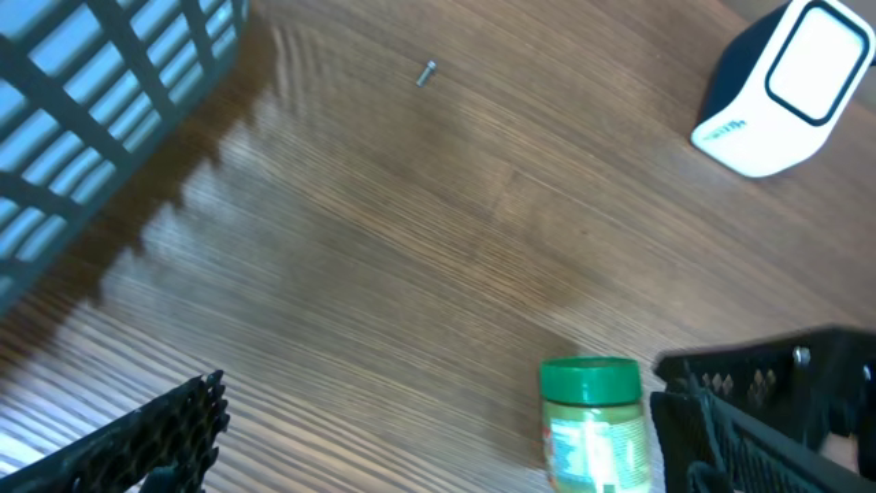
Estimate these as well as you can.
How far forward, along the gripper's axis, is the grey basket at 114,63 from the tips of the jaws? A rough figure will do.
approximately 12cm
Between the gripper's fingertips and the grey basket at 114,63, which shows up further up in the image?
the grey basket at 114,63
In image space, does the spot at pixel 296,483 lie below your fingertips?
yes
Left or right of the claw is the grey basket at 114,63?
left
